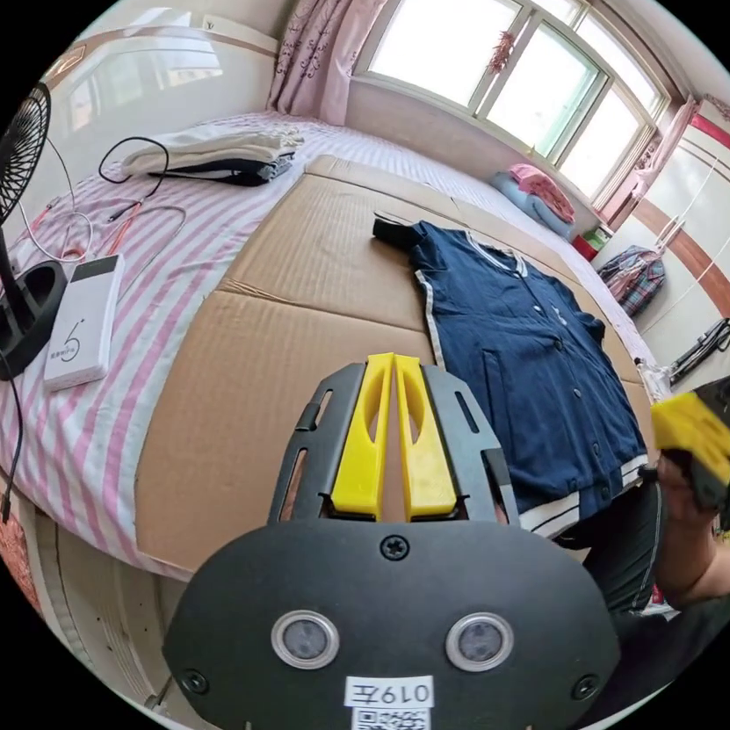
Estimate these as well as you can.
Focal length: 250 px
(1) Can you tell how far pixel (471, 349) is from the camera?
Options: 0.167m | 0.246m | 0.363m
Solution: 0.363m
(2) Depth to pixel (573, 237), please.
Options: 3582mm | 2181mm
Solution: 2181mm
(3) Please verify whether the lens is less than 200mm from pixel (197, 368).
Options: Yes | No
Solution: No
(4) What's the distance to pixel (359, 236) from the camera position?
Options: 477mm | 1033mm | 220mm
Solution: 477mm
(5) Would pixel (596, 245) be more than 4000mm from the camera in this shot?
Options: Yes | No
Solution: No
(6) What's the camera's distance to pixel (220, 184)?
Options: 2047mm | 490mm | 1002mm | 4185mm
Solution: 490mm
